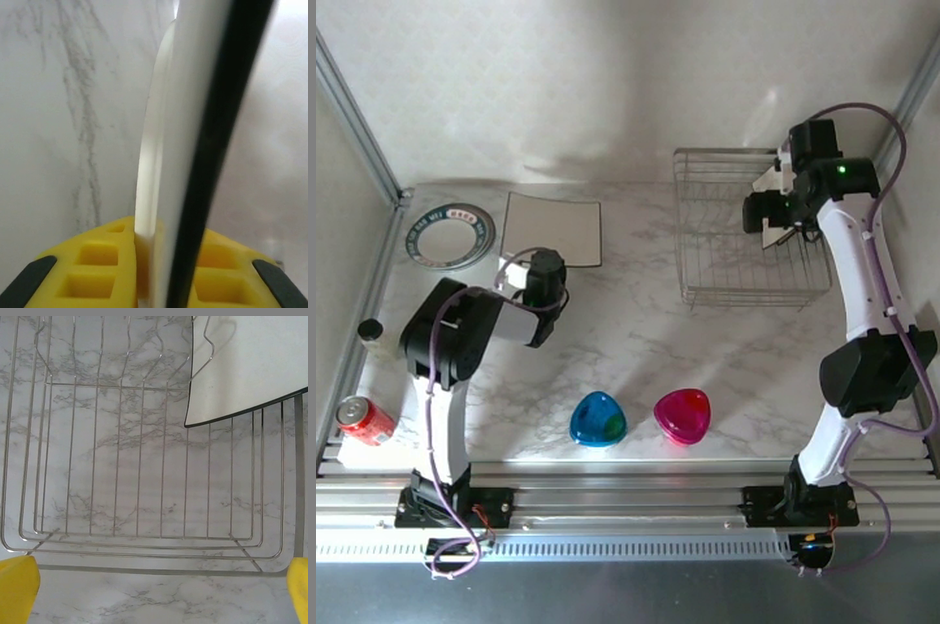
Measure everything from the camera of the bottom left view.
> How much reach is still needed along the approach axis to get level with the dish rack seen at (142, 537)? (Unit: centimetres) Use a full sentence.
Only counting the approach direction, the dish rack seen at (142, 537) is forward of the fingertip plane by 20.6 cm.
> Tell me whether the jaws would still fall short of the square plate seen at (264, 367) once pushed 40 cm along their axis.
no
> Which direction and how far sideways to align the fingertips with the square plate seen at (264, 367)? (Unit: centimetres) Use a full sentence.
Laterally, the square plate seen at (264, 367) lies away from the gripper tips by 9.3 cm to the right.
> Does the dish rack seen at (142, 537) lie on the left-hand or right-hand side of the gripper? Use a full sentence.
The side of the gripper that the dish rack seen at (142, 537) is on is the left.
